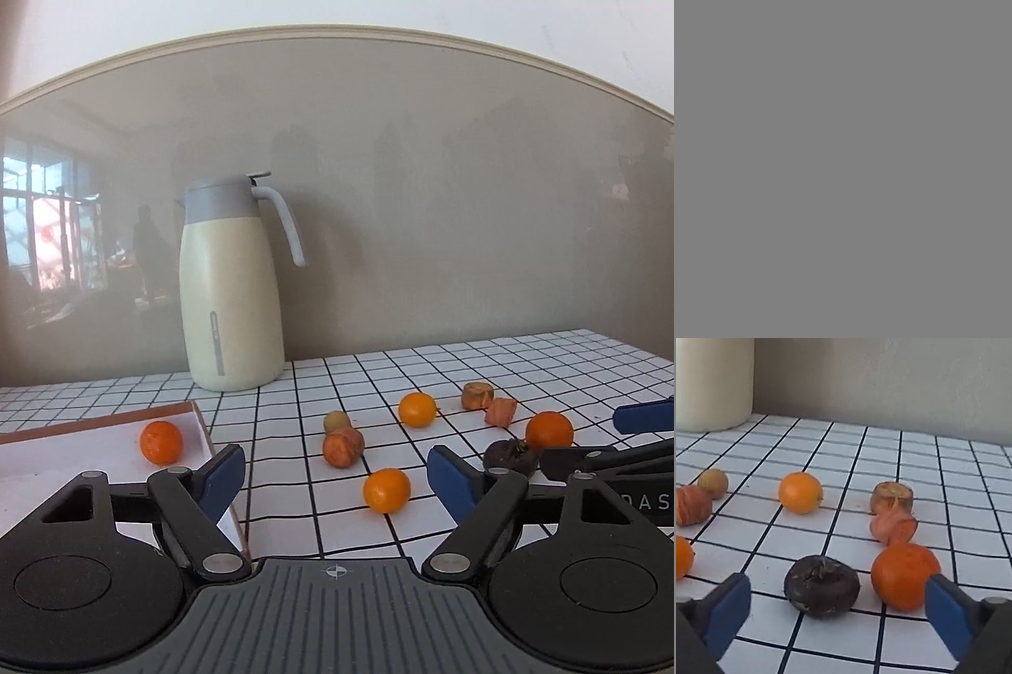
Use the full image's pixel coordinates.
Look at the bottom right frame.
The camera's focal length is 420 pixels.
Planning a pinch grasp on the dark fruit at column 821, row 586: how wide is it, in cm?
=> I'd estimate 4.2 cm.
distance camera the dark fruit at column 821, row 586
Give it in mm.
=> Roughly 224 mm from the viewpoint.
